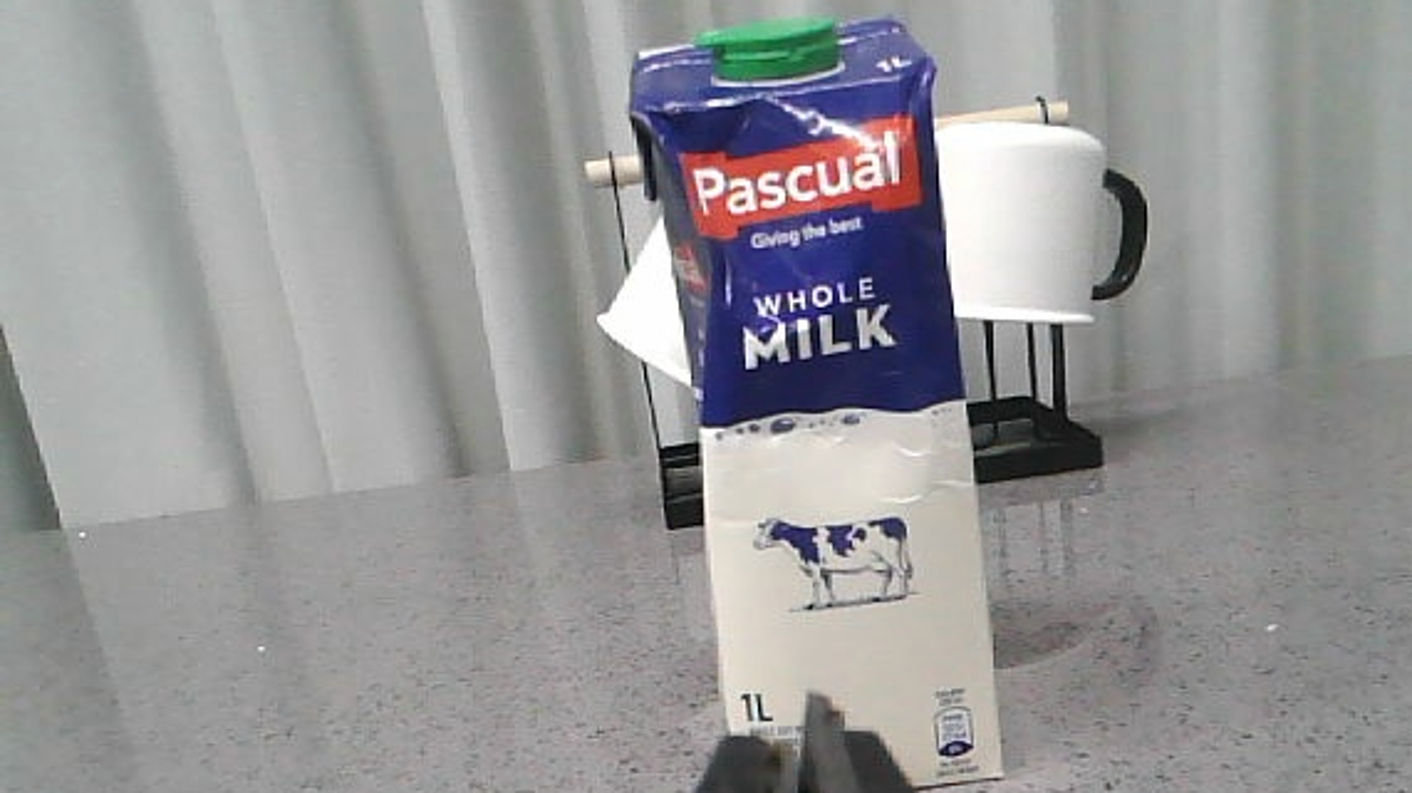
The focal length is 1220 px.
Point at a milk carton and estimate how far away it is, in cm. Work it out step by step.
Pixel: (831, 415)
Edges: (700, 421), (961, 395)
Span in the image = sqrt((961 - 700)^2 + (421 - 395)^2) = 262 px
True span ≈ 6.5 cm
Depth = focal length * true span / span in the image = 1220 * 6.5 / 262 = 30.3 cm
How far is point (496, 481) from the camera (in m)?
0.759
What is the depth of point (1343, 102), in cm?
74.9
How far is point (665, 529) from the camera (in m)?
0.622
